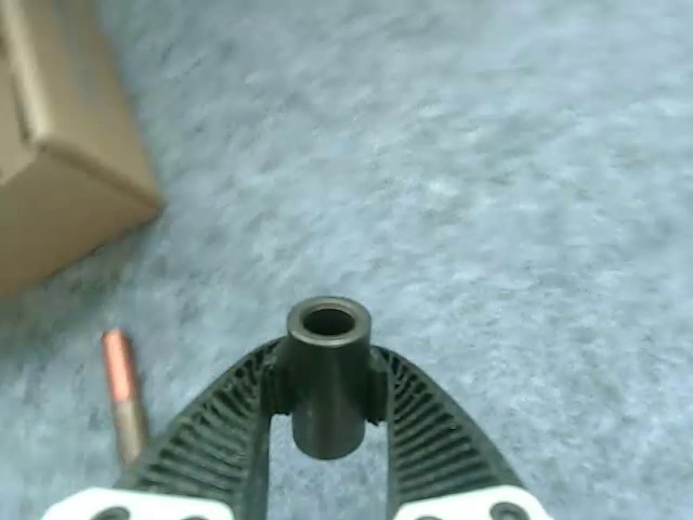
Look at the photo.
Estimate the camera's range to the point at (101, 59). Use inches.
8.1 in, roughly.
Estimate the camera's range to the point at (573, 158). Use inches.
5.9 in, roughly.
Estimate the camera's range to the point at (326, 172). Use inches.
6.7 in, roughly.
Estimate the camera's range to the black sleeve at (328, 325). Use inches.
4.4 in, roughly.
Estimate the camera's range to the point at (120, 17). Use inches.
8.7 in, roughly.
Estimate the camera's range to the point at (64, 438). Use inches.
6.9 in, roughly.
